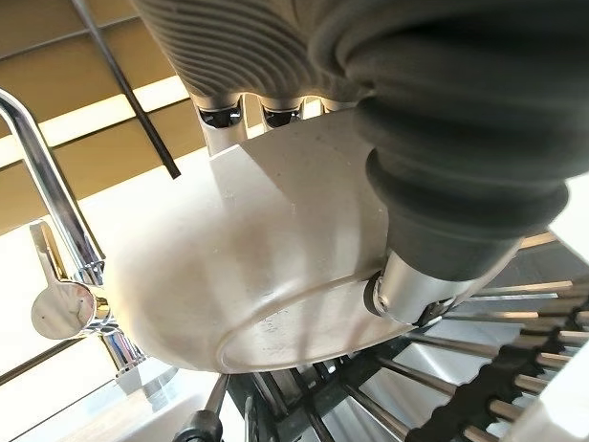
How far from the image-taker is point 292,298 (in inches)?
4.01

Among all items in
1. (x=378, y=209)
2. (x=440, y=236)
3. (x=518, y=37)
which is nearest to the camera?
(x=518, y=37)

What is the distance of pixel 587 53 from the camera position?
4.1 cm

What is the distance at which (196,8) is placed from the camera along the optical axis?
0.236 feet

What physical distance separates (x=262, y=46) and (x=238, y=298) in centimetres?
7.7

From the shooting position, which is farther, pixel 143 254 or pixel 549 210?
pixel 143 254

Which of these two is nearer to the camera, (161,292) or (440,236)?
(440,236)

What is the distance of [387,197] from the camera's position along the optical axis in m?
0.068

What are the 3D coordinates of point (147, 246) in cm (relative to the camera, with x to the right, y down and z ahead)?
(-5.2, 0.9, 10.8)

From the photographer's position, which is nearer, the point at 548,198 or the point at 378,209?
the point at 548,198

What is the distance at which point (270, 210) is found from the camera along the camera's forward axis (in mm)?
100

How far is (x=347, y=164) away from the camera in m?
0.100

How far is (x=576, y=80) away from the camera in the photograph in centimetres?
4.2

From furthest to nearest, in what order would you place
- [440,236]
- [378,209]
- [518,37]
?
1. [378,209]
2. [440,236]
3. [518,37]

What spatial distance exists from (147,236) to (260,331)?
0.070 m

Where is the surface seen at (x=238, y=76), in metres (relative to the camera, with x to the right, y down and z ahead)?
(-0.017, -0.045, 0.098)

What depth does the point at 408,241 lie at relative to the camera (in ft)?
0.254

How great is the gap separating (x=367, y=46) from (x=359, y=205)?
0.051 m

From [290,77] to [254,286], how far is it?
0.224 feet

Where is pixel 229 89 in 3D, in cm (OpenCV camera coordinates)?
(-2.3, -4.6, 11.0)

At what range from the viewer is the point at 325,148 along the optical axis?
10.1cm

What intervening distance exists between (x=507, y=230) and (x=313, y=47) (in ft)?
0.180

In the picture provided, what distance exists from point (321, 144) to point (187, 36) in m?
0.047
